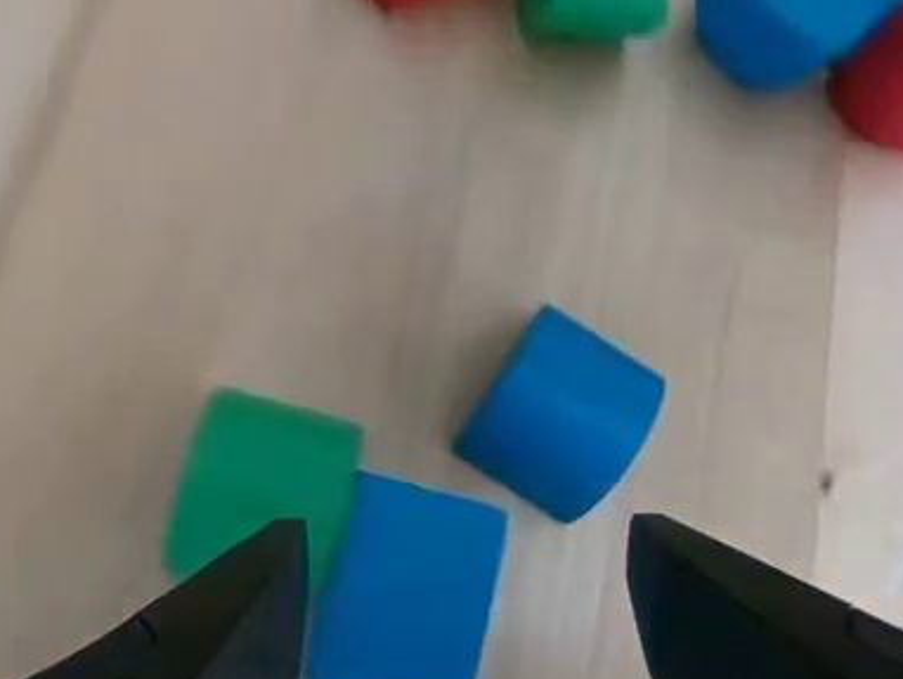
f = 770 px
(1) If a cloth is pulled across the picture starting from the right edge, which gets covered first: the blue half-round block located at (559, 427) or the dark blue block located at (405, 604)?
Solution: The blue half-round block.
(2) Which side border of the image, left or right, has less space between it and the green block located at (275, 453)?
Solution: Left.
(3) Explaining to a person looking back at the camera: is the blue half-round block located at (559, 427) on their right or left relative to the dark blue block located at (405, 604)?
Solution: Left.
